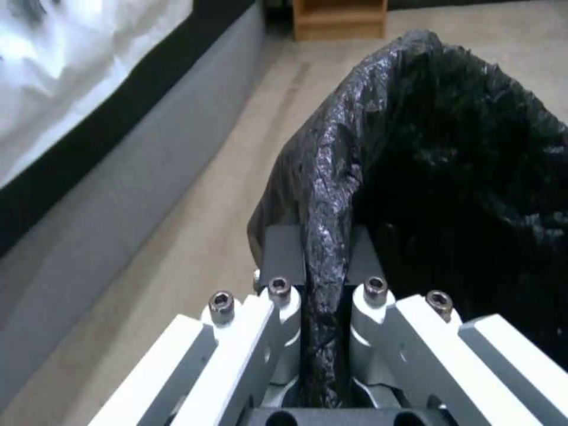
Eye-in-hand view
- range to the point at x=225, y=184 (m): 0.745
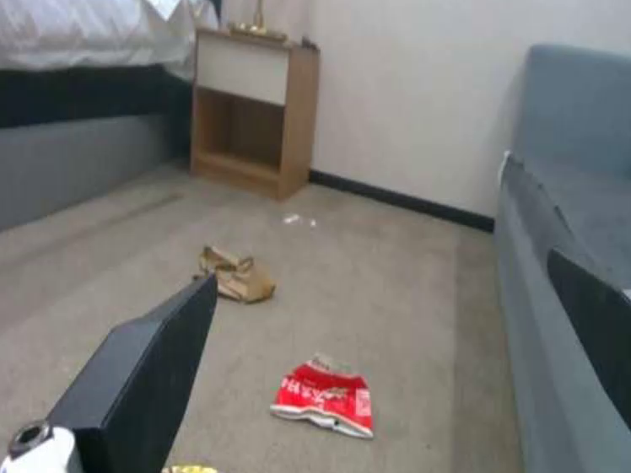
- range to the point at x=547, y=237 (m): 0.642
